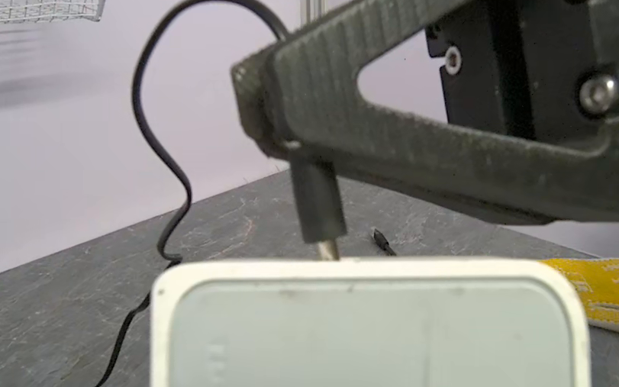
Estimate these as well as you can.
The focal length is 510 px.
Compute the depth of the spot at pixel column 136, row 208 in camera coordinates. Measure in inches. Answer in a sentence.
Looking through the camera, the spot at pixel column 136, row 208 is about 30.3 in away.
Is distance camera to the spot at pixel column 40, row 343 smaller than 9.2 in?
No.
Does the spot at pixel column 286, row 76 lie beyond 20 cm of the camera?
No.
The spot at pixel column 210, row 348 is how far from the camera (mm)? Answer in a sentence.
From the lens, the spot at pixel column 210, row 348 is about 76 mm away.
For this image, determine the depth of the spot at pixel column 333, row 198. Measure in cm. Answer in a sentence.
The spot at pixel column 333, row 198 sits 9.1 cm from the camera.
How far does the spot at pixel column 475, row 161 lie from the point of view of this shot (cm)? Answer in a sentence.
The distance from the camera to the spot at pixel column 475, row 161 is 9.1 cm.
